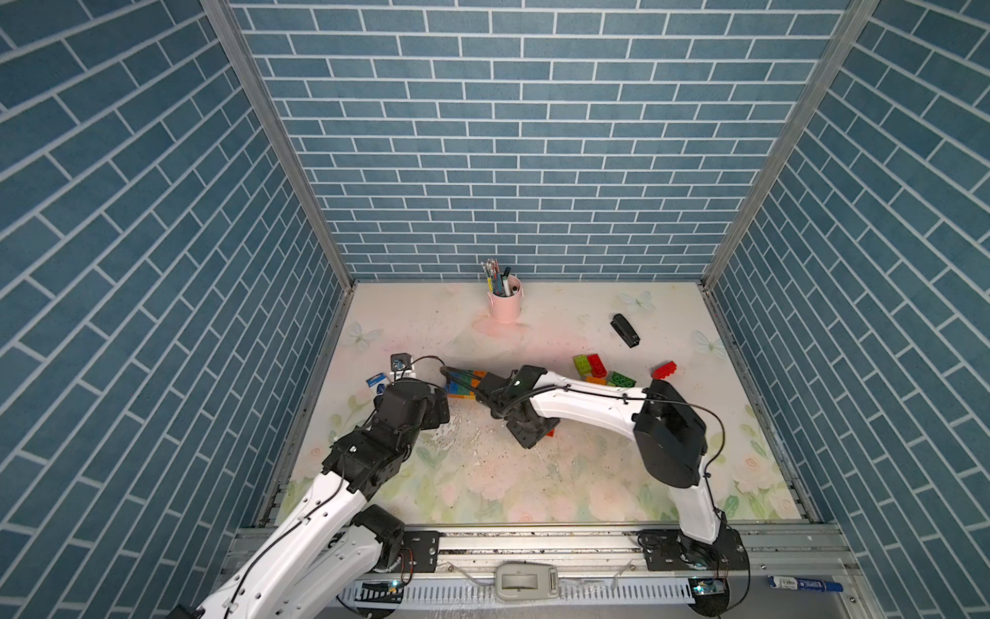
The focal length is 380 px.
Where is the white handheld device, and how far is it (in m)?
(514, 581), 0.700 m
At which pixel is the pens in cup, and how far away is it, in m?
(502, 288), 1.069 m
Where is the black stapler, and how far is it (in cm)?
(631, 339), 106.7 cm
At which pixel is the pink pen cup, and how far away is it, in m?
(505, 309), 1.089 m
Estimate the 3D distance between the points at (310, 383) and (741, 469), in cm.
111.1
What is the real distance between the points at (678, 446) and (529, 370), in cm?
26.1
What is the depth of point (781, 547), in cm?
77.3
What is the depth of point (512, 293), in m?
1.062
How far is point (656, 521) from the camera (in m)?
0.802
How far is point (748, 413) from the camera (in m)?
0.960
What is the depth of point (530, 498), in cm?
82.0
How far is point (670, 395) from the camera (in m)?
0.516
